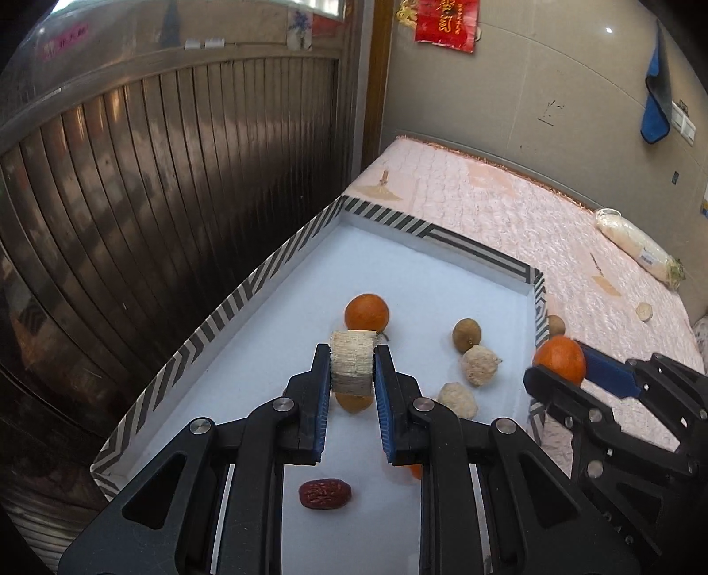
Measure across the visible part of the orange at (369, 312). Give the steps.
Physical size: about 3.0 cm
Edges: (345, 310), (389, 314)
Size in the image = sqrt((389 - 345)^2 + (314 - 310)^2) = 44 px
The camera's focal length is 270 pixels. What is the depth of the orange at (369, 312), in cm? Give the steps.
Depth = focal length * physical size / size in the image = 270 * 3.0 / 44 = 18.4 cm
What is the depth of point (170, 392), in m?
0.137
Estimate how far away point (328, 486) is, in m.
0.116
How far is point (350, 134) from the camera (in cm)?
64.6
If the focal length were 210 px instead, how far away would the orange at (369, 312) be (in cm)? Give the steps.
Depth = focal length * physical size / size in the image = 210 * 3.0 / 44 = 14.3 cm
